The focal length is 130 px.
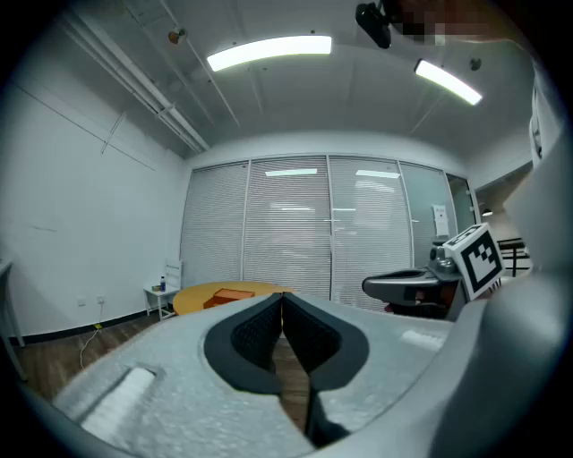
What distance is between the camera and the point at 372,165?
5.331 ft

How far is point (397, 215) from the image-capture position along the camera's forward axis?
1480mm

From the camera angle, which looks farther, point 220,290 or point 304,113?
point 304,113

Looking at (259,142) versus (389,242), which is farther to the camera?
(259,142)

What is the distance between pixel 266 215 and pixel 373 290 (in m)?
1.604

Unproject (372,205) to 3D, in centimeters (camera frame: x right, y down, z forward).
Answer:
(112.5, -28.4, 154.7)

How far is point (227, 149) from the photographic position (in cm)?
195.4

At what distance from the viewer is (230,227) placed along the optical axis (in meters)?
1.742

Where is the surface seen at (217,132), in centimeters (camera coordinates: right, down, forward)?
(-126.9, -177.2, 207.1)

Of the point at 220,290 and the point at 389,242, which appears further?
the point at 389,242

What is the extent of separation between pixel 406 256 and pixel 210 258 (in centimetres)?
260.9

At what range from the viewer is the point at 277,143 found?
1.843 m

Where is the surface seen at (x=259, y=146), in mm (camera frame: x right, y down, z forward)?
(-397, -1250, 1879)

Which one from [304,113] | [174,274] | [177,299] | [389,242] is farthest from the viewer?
[304,113]

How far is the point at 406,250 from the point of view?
1.398m

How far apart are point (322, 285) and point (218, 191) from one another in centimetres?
192.2

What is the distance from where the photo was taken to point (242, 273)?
160.8 centimetres

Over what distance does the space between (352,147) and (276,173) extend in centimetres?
118.6

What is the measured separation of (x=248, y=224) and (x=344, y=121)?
7.313ft

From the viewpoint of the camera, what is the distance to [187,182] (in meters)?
1.961

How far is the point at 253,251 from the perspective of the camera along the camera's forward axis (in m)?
1.650

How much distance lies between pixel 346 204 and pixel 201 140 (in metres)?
2.477

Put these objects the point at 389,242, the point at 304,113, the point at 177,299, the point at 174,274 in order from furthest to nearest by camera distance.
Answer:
1. the point at 304,113
2. the point at 174,274
3. the point at 389,242
4. the point at 177,299
